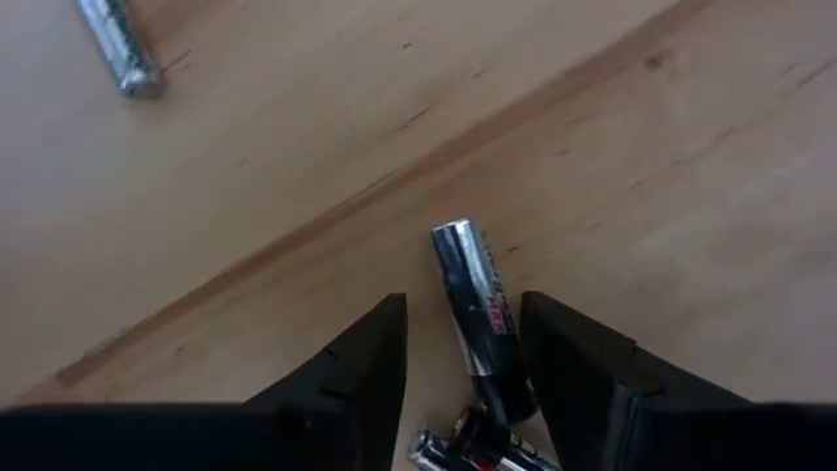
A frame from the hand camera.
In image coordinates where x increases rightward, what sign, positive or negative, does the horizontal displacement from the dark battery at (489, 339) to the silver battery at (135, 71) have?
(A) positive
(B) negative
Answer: B
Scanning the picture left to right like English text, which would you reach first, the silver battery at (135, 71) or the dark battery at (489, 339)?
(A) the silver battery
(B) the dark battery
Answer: A
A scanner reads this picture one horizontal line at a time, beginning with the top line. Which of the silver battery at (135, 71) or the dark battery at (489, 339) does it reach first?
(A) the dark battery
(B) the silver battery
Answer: B
